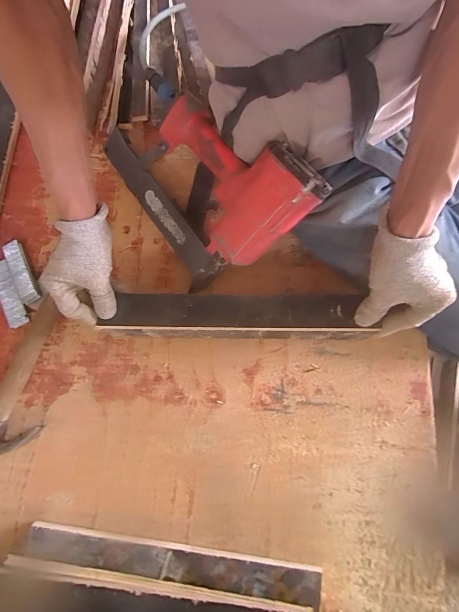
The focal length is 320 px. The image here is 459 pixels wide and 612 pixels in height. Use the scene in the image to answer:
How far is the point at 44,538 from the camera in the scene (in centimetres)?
42.9

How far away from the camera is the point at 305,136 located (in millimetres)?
390

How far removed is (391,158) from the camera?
40.0 centimetres

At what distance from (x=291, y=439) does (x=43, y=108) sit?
493mm

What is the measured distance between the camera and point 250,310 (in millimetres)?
435

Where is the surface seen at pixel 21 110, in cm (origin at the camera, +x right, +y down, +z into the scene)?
(-21.2, -20.0, 32.3)

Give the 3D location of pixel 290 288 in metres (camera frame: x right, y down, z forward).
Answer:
(0.094, -0.028, 0.498)

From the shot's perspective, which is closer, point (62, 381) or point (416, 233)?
point (416, 233)

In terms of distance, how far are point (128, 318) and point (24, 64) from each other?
11.46 inches

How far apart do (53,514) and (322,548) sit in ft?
1.149

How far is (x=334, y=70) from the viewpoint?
0.324 m

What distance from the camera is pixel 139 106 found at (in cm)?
54.8

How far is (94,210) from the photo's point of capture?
386 millimetres

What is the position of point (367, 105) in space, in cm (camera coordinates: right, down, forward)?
(15.0, -21.8, 34.2)

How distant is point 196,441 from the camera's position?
45.9cm

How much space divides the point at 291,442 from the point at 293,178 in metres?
0.348

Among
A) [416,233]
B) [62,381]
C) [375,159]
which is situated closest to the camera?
[416,233]

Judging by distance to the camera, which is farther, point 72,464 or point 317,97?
point 72,464

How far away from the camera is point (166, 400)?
0.471 m

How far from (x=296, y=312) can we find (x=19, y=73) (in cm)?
39.7

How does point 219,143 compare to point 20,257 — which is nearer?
point 219,143

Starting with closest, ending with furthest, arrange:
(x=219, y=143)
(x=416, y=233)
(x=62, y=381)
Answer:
(x=416, y=233)
(x=219, y=143)
(x=62, y=381)

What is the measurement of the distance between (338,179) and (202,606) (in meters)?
0.532
